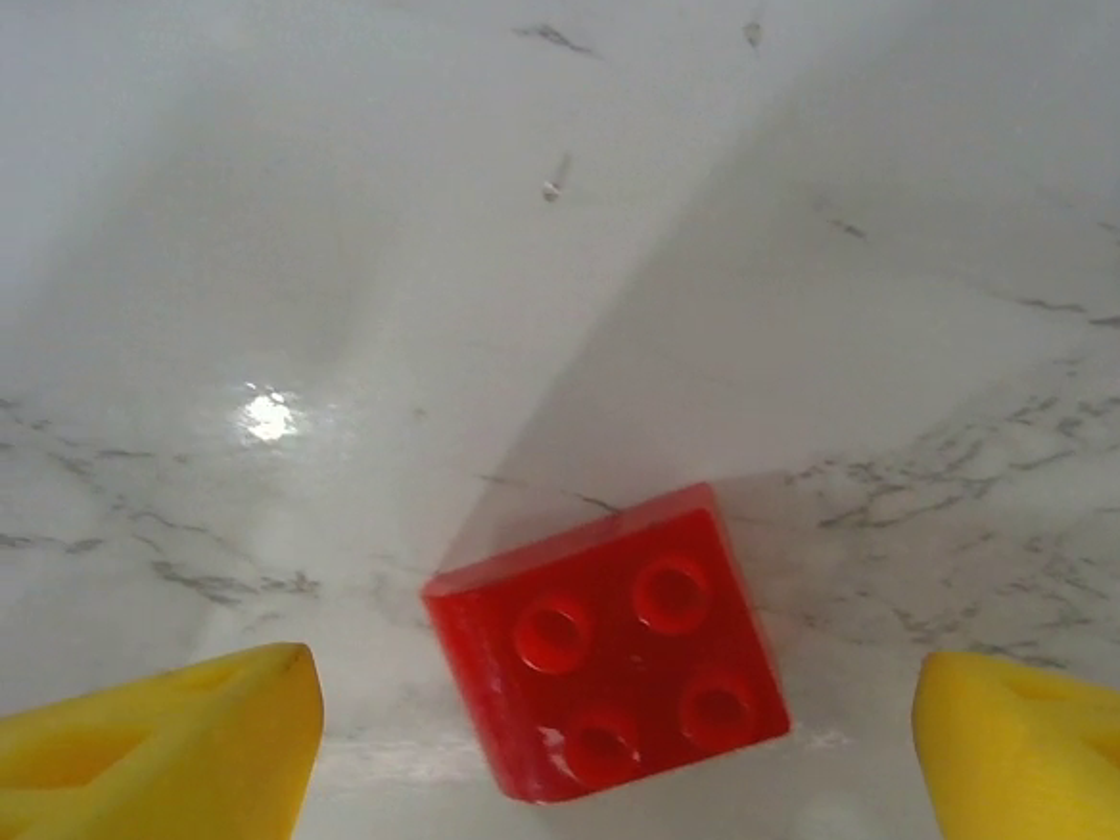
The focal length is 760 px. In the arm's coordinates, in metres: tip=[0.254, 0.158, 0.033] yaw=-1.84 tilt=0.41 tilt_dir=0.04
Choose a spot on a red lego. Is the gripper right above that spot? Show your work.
Red lego: at (603, 645)
Where the gripper would land: (622, 676)
Error right in the image ≈ -0.002 m
Error up in the image ≈ 0.004 m
Image right, in the arm's axes = (cos(yaw), sin(yaw)) = (cos(-1.84), sin(-1.84)) = (-0.266, -0.964)
Image up, in the arm's axes = (-sin(yaw), cos(yaw)) = (0.964, -0.266)
Move = error right * image right + error up * image up = -0.002 * (-0.266, -0.964) + 0.004 * (0.964, -0.266) = (0.004, 0.001) m
Goal = tip + move = (0.254, 0.158) + (0.004, 0.001) = (0.258, 0.159) m
Length of the move = sqrt(0.004^2 + 0.001^2) = 0.004 m
Lined up (within 0.02 m)? 0.004 < 0.02, so yes
